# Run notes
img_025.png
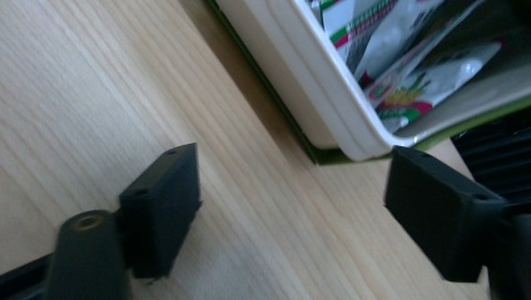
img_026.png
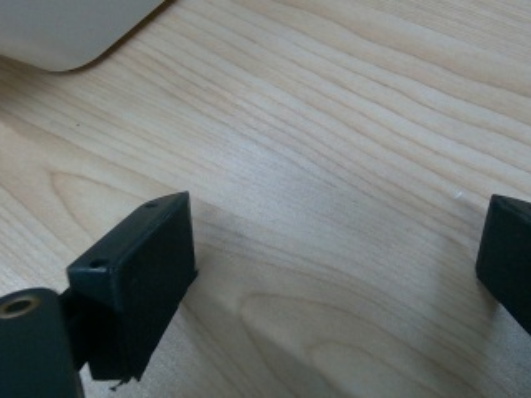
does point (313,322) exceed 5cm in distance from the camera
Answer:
Yes.
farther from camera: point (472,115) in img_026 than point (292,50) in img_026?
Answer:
No.
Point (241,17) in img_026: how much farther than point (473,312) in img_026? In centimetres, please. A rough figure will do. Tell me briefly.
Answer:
6cm, approximately.
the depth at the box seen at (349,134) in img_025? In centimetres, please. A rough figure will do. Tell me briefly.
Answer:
11cm or so.
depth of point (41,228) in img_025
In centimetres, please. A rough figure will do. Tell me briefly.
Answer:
Around 8cm.
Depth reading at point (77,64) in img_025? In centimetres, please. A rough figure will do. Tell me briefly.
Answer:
Somewhere near 10cm.
